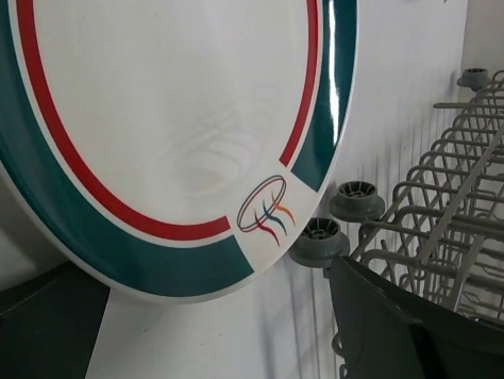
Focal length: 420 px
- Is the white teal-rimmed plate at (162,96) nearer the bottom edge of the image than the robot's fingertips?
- No
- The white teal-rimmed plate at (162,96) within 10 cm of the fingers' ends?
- Yes
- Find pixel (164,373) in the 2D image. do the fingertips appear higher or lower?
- Higher
